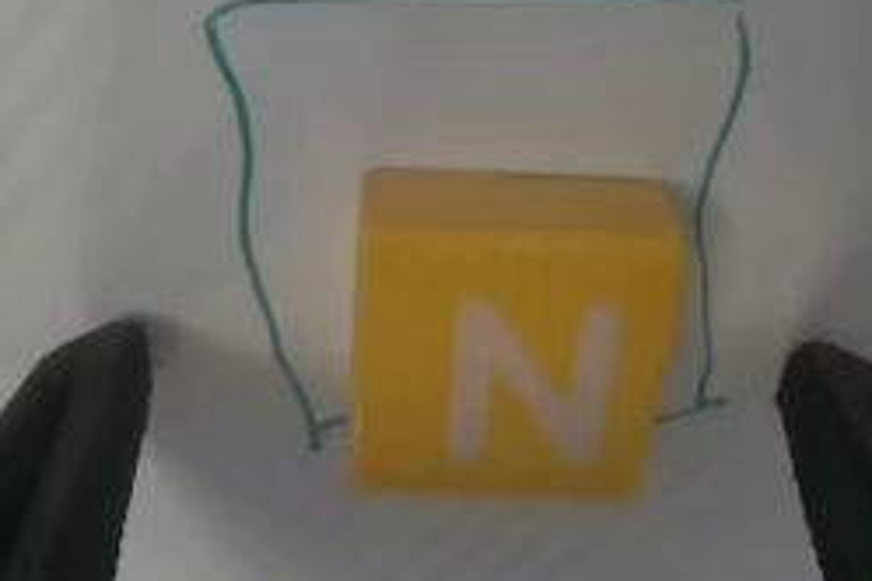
Question: check: width of the block at (516,264) < 1 cm?
A. No
B. Yes
Answer: A

Question: Estimate the distance from the camera to the block at (516,264).
A. 5 cm
B. 10 cm
Answer: B

